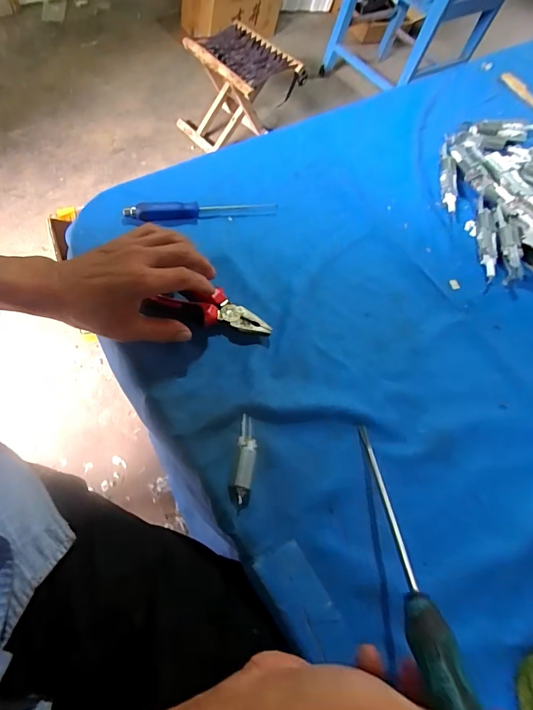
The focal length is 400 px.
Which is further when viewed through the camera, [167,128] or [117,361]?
[167,128]

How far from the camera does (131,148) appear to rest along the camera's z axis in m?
1.349

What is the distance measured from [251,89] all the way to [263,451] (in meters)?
1.198

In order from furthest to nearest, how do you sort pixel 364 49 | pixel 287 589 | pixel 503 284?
pixel 364 49 > pixel 503 284 > pixel 287 589

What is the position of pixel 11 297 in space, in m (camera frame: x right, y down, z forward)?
(-0.224, -0.052, 0.314)

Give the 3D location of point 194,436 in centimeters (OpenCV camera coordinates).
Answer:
(-7.1, 7.3, 37.8)

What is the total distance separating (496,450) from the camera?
1.477ft

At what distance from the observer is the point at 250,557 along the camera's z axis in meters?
0.354

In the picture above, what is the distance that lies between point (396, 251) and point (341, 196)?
0.107 metres

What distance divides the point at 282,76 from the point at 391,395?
1.655 m

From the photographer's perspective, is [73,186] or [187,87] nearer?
[73,186]

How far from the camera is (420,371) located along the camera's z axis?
1.534 feet

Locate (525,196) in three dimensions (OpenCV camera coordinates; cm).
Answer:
(30.9, -20.1, 55.6)

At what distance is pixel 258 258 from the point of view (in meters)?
0.484

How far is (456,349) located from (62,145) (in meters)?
1.429

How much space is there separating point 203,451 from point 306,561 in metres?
0.122

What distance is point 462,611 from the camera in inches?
14.83

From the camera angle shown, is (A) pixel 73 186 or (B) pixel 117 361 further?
(A) pixel 73 186

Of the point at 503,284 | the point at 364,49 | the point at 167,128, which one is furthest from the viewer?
the point at 364,49

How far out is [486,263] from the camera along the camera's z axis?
1.806 feet

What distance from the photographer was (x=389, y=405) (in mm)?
442

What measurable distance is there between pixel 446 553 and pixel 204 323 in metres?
0.292

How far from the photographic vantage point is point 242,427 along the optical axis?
38.7 cm
